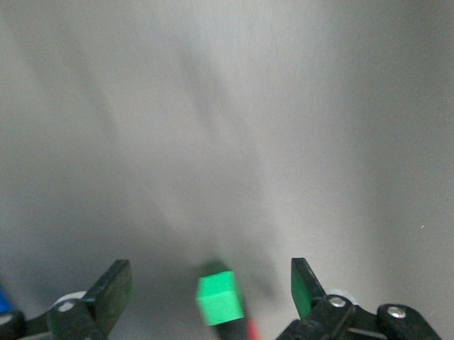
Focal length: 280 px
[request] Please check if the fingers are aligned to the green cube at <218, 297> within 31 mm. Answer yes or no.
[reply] no
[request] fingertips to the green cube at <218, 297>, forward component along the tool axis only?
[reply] Close to 4.0 in.
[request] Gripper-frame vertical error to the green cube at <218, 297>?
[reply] It's 2.8 in down in the gripper's frame.
